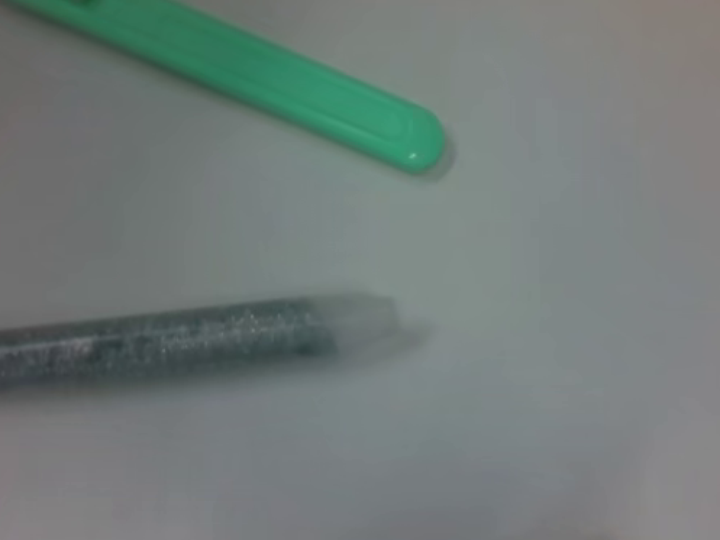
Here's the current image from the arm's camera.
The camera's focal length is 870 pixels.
**i need the depth for the knife seen at (215, 52)
No need to be exact. Spell it out.**
nine inches

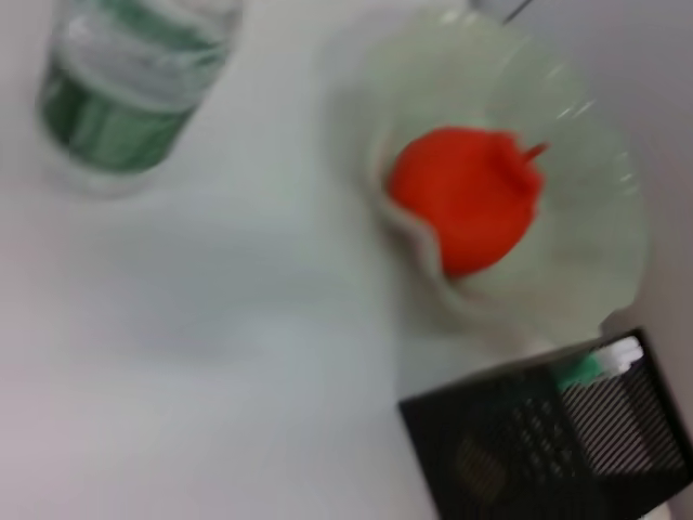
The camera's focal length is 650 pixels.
**i need the depth for the pen holder seen at (543, 455)
No need to be exact. Spell it out.**
eleven inches

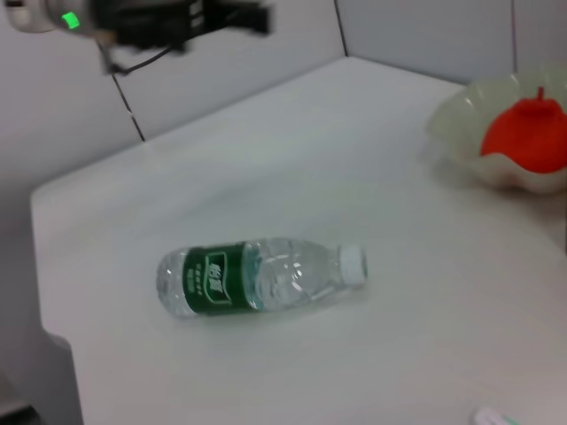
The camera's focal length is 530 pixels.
**i need the depth for the spot at (197, 385)
No need to be exact. Spell it out.**
sixteen inches

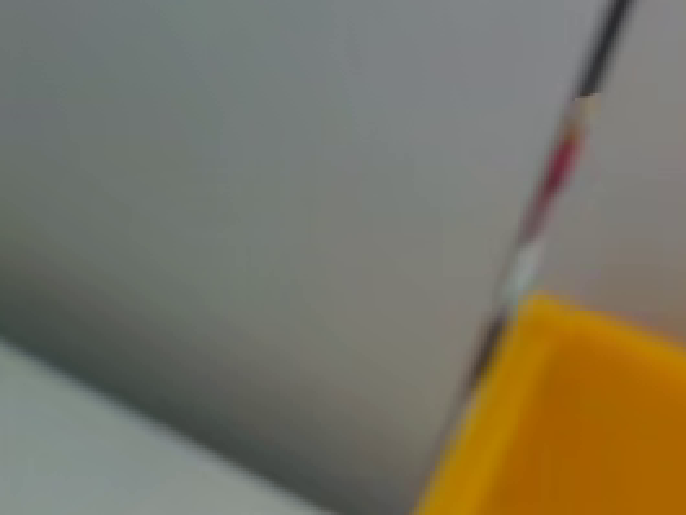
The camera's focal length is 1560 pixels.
**i need the depth for the spot at (151, 71)
No need to be exact. Spell it out.**
eighteen inches

